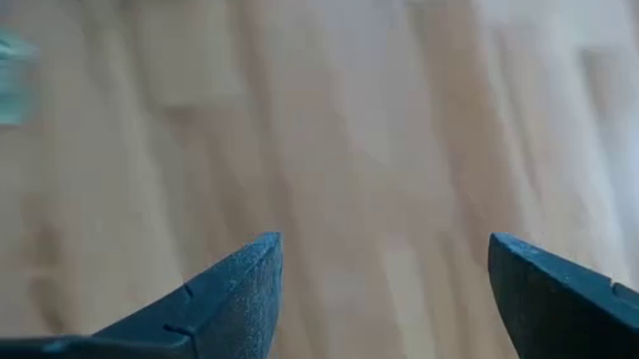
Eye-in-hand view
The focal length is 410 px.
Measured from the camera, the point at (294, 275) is 7.5 inches away.
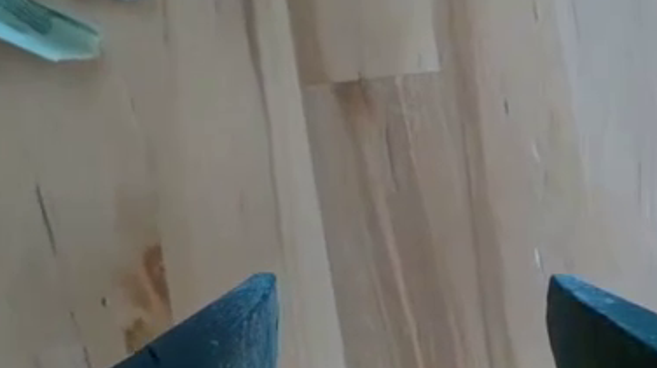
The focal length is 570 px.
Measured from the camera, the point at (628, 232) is 7.2 inches away.
